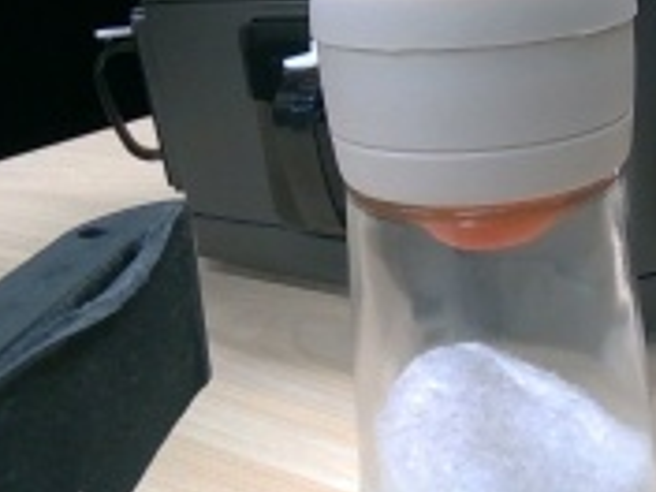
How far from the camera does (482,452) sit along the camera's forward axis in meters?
0.148

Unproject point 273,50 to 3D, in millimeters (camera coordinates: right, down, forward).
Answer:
(-19, -71, 301)

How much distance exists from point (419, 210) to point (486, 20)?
3.4 cm

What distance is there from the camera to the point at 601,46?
0.399ft

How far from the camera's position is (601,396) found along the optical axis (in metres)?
0.147

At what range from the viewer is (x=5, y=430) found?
6.9 centimetres

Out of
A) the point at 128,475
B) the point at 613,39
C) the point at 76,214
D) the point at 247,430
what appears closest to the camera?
the point at 128,475

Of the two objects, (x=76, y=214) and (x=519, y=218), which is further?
(x=76, y=214)

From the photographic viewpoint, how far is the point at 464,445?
14.9 centimetres

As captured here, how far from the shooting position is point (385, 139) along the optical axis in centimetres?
13.1

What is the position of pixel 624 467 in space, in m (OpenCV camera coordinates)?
(0.057, 0.044, 0.154)

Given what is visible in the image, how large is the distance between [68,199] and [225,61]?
0.221 metres

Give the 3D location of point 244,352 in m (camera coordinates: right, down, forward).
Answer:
(-0.028, 0.038, 0.313)

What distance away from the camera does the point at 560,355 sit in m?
0.142

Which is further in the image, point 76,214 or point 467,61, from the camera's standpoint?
point 76,214

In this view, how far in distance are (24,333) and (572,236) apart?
9.0 centimetres

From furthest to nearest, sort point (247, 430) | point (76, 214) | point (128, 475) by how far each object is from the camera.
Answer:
1. point (76, 214)
2. point (247, 430)
3. point (128, 475)

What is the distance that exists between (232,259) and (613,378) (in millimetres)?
253

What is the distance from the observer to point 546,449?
0.481 ft

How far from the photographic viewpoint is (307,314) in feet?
1.093

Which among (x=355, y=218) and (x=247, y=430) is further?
(x=247, y=430)

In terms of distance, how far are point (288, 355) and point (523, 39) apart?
20.4cm

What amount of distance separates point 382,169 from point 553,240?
31mm
